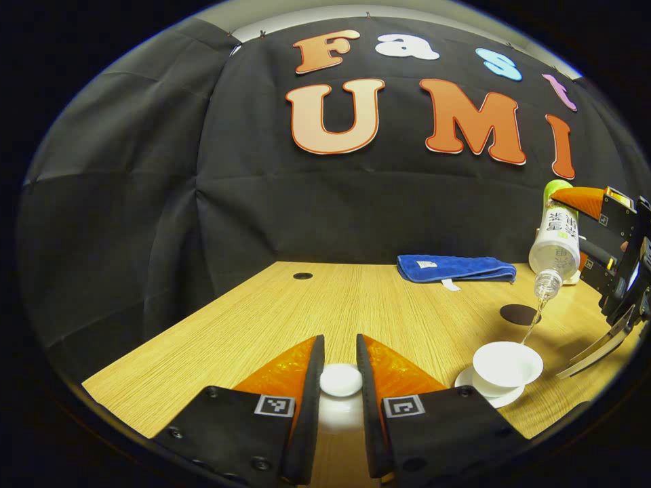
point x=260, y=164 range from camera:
64.8 centimeters
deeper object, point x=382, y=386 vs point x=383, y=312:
point x=383, y=312
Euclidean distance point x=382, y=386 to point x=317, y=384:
3.2 centimeters
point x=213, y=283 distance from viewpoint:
70.1 centimeters
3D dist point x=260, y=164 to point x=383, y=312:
61.1 centimeters
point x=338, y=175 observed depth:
62.5 centimeters
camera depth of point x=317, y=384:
8.5 centimeters
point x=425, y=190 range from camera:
58.6 centimeters
